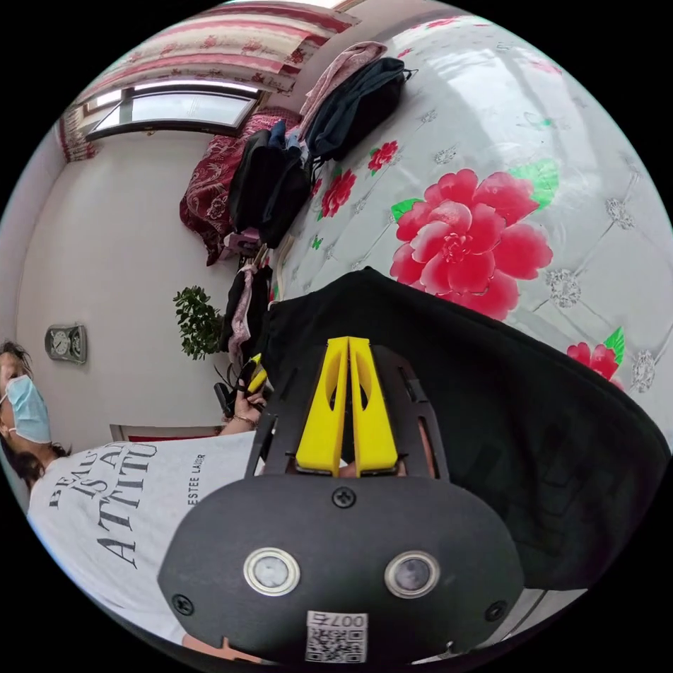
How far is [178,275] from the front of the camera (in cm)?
119.2

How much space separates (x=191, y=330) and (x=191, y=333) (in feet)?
0.06

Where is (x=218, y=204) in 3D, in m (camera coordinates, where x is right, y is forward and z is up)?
(-0.761, 0.979, 0.855)

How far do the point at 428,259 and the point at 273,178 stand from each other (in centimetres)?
62.7

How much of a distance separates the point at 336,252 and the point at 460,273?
0.936 feet

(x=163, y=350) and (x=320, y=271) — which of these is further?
(x=163, y=350)

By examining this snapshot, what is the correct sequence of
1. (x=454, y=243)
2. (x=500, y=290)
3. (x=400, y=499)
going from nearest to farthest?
(x=400, y=499), (x=500, y=290), (x=454, y=243)

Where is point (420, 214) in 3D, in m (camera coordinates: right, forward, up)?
(0.119, 0.235, 0.173)

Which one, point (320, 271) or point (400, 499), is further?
point (320, 271)

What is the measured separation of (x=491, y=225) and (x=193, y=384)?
69.73 inches

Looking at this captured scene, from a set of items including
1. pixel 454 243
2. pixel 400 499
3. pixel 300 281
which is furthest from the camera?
pixel 300 281

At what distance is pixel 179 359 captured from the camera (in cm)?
121.5

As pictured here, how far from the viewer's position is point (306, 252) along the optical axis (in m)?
0.55

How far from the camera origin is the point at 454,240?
0.637 ft

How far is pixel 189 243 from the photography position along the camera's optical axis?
121.9cm

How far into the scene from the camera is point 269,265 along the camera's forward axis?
2.877ft

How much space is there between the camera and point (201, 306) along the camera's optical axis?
0.94 meters

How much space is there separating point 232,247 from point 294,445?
4.883ft

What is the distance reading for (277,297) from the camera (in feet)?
2.35

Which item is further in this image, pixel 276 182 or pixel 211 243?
pixel 211 243

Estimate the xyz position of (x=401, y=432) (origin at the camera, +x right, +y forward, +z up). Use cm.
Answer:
(2.4, 6.5, -3.5)

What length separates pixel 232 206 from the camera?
63.3cm

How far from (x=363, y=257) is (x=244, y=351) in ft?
2.25
